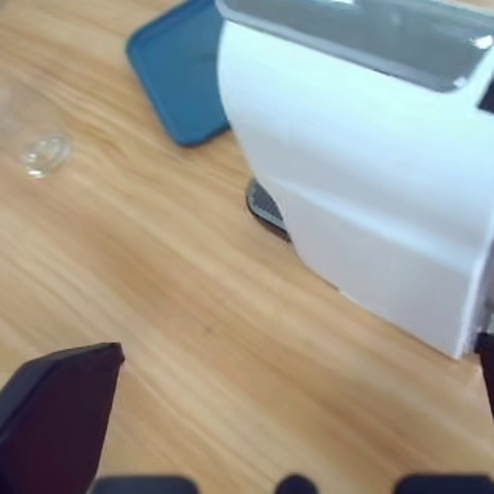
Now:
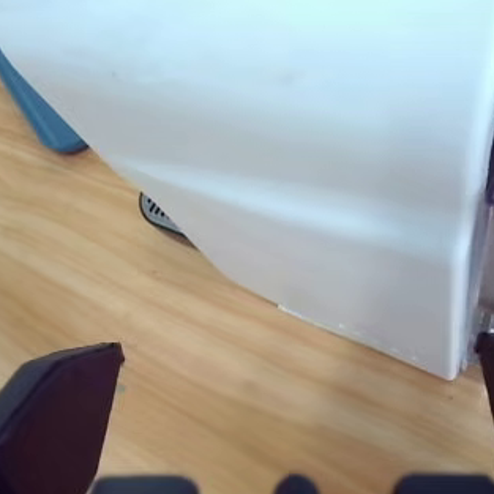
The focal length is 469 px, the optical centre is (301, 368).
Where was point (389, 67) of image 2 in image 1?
[459, 173]
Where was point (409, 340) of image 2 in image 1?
[433, 325]
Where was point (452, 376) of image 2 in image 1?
[457, 357]
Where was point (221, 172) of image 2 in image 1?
[342, 197]
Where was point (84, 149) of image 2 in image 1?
[202, 146]
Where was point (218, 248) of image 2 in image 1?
[310, 241]
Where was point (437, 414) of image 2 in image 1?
[442, 383]
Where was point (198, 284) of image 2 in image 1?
[278, 265]
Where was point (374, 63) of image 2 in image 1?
[452, 169]
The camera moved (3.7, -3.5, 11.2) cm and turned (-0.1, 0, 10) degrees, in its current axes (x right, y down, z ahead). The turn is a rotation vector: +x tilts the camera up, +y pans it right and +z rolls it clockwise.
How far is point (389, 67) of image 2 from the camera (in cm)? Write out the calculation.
Same point in image 1: (459, 173)
Lens distortion: small
Corrected for the turn = (459, 173) rotated by (0.1, 0, -10) degrees = (423, 148)
Disparity in y = 148 - 67 = 81 px
Pixels from centre = 148 - 368 = -220 px
Depth = (focal length * move down - pixels from centre * move ahead) / disparity = (469 * (-3.5) - (-220) * 11.2) / 81 = (-1641.5 - (-2464)) / 81 = 822.5 / 81 = 10.2 cm
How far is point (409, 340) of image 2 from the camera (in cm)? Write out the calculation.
Same point in image 1: (433, 325)
Lens distortion: small
Corrected for the turn = (433, 325) rotated by (0.1, 0, -10) degrees = (423, 302)
Disparity in y = 302 - 340 = -38 px
Pixels from centre = 302 - 368 = -66 px
Depth = (focal length * move down - pixels from centre * move ahead) / disparity = (469 * (-3.5) - (-66) * 11.2) / (-38) = (-1641.5 - (-739.2)) / (-38) = -902.3 / (-38) = 23.7 cm
